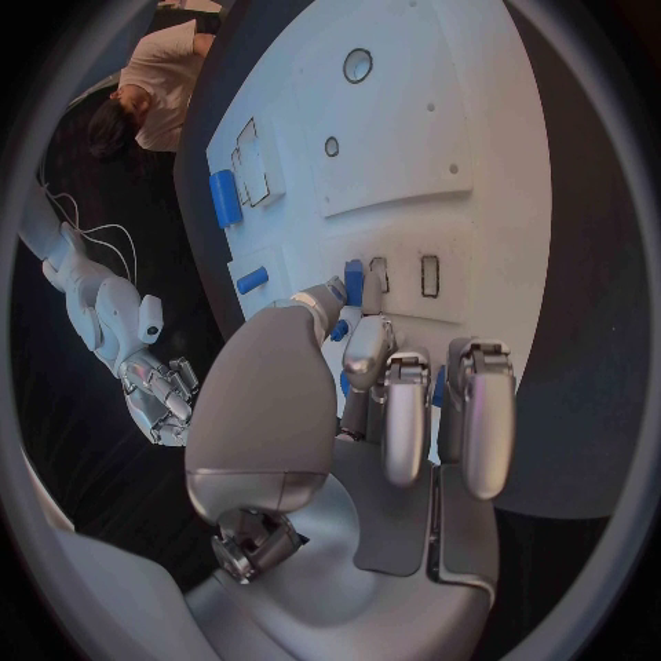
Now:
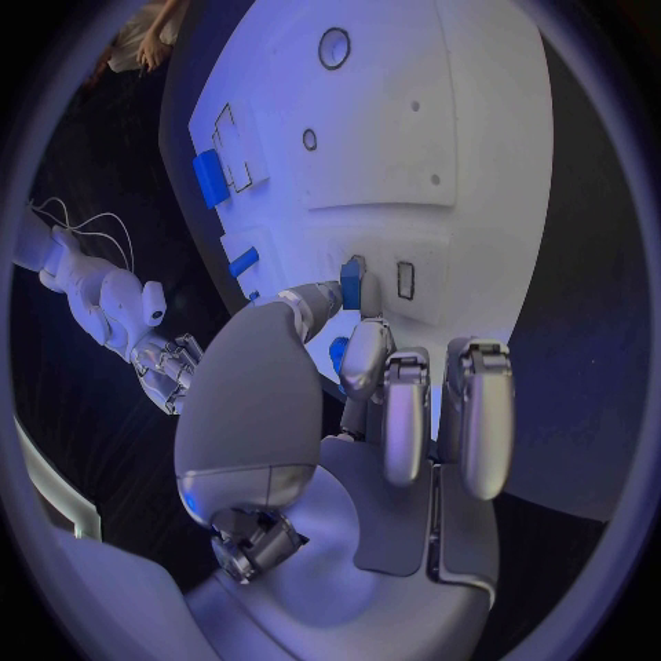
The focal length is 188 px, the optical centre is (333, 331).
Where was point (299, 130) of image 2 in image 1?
[322, 138]
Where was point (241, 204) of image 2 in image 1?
[253, 226]
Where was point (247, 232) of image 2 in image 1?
[256, 253]
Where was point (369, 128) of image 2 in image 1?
[390, 130]
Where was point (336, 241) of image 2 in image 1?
[355, 247]
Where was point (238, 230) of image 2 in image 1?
[248, 253]
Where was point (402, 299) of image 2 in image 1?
[427, 298]
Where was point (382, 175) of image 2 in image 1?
[403, 171]
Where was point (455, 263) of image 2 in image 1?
[477, 251]
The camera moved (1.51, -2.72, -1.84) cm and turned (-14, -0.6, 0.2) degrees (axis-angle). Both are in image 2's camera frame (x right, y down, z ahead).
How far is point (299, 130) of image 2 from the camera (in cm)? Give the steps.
In image 1: (322, 138)
Lens distortion: too large to triangulate
Depth ≈ 9.9 cm
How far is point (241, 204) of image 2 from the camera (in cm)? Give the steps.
In image 1: (253, 226)
Lens distortion: too large to triangulate
Depth ≈ 19.4 cm
